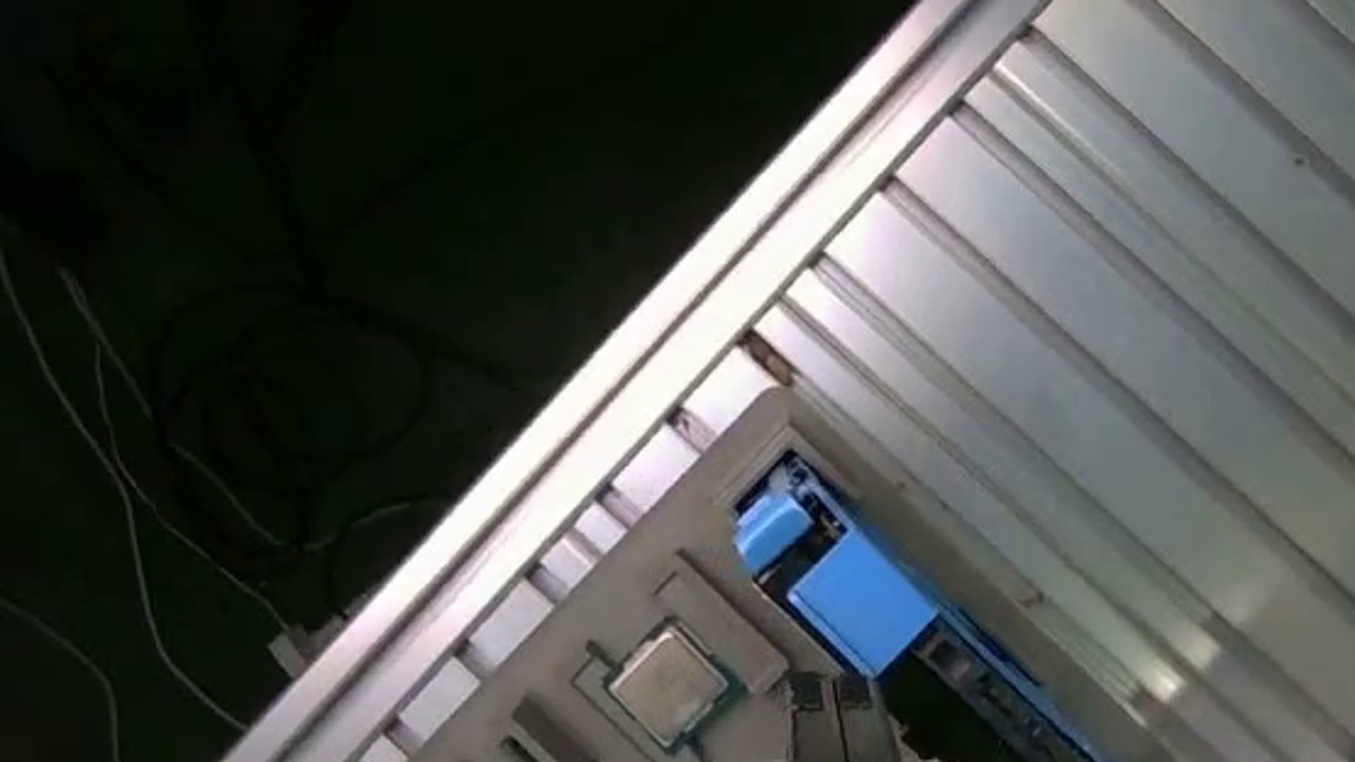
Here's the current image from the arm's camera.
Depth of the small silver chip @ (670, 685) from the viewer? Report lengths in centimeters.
34.3 cm

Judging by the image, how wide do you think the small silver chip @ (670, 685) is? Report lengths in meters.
0.034 m

